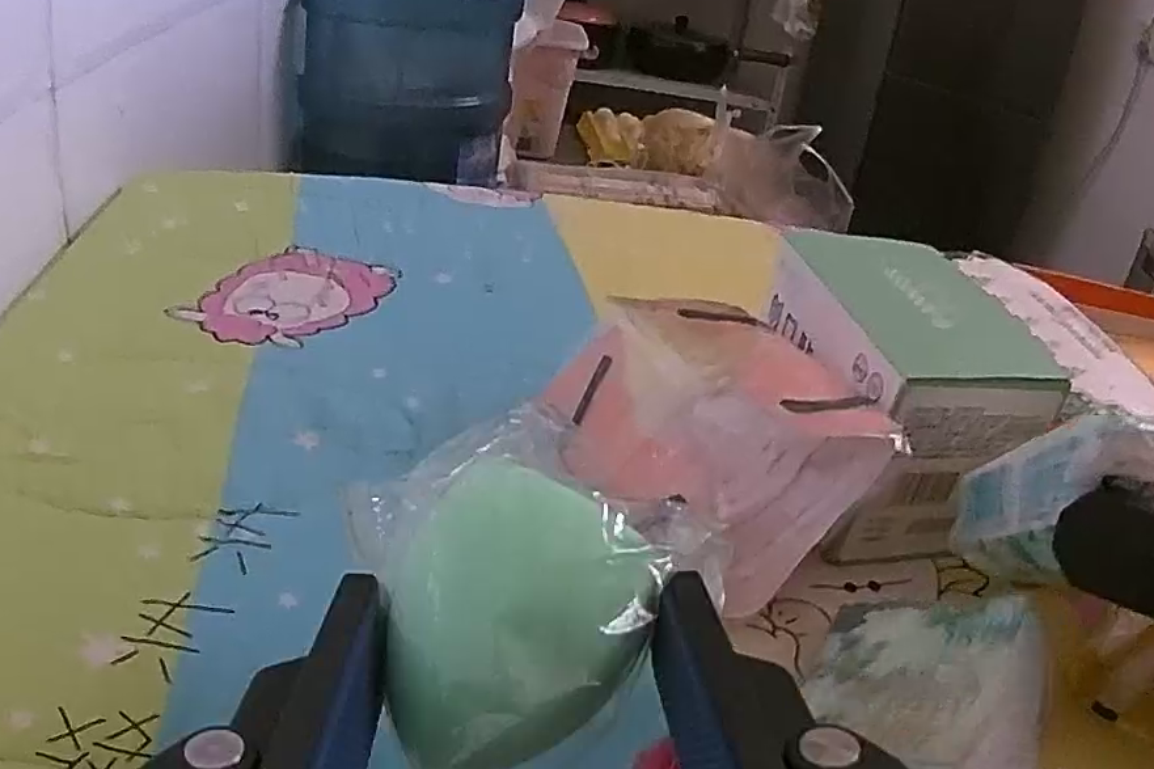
<question>Distance of the cartoon-printed cloth from the lens? Reply in plain English.</question>
<answer>Maybe 0.198 meters.</answer>
<question>What's the 3D distance the green sponge at (507, 586) to the cartoon-printed cloth at (108, 527)? Reply in plain English.</question>
<answer>approx 0.143 meters</answer>
<question>How wide must the gripper open to fit around the green sponge? Reply in plain English.</question>
<answer>My estimate is 0.036 meters.</answer>
